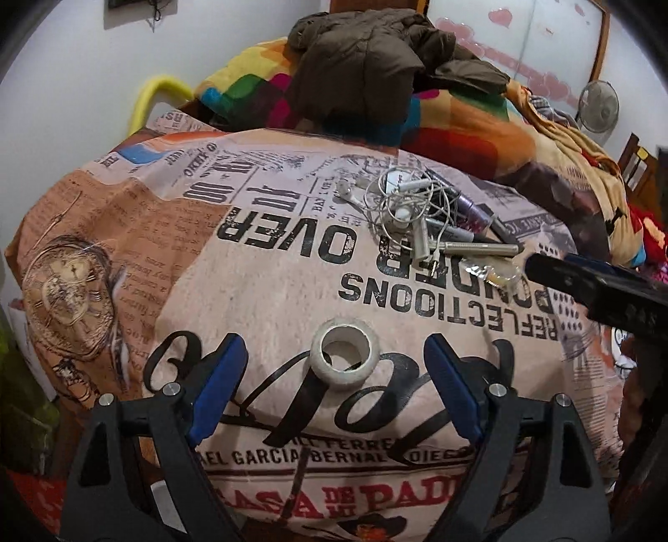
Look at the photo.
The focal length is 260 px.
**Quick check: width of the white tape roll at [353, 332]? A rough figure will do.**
Roughly 4 centimetres

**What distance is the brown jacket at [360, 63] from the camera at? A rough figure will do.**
Roughly 26 centimetres

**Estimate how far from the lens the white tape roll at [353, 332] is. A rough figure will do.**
Roughly 14 centimetres

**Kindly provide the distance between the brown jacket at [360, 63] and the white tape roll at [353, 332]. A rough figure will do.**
Roughly 33 centimetres

